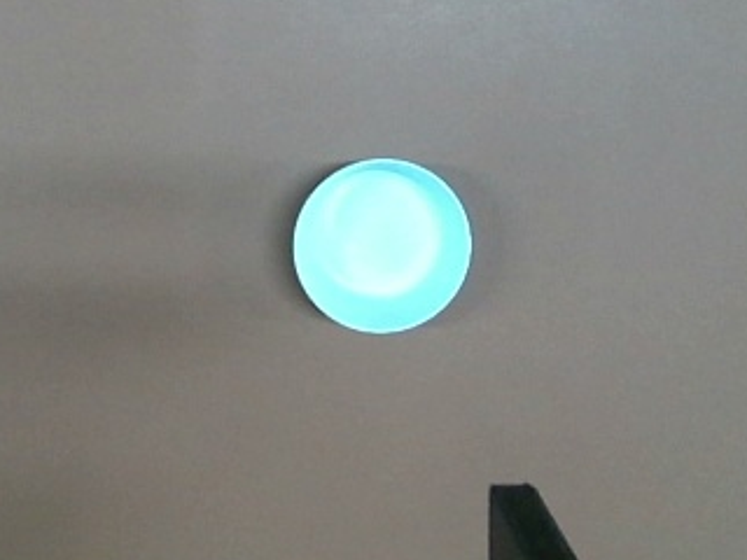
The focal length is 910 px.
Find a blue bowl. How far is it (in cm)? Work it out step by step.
Position in the image: (384, 246)
Edge pixels: (292, 247), (472, 247)
Apparent size = 472 - 292 = 180 px
Real size ~ 12.5 cm
Depth = focal length * real size / apparent size = 910 * 12.5 / 180 = 63.2 cm
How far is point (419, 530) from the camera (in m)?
0.679
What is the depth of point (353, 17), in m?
0.634
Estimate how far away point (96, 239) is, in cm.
65.5
